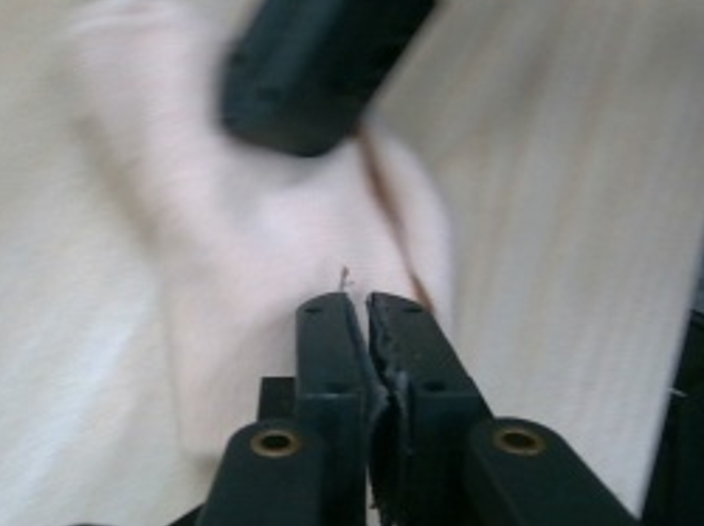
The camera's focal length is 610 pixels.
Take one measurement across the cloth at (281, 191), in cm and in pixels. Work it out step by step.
True size ≈ 6.3 cm
Edge pixels: (146, 231), (409, 154)
Size in pixels = √((409 - 146)² + (231 - 154)²) = 274 px
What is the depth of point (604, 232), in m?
0.151
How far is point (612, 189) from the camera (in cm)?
15.6
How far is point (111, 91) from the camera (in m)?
0.130
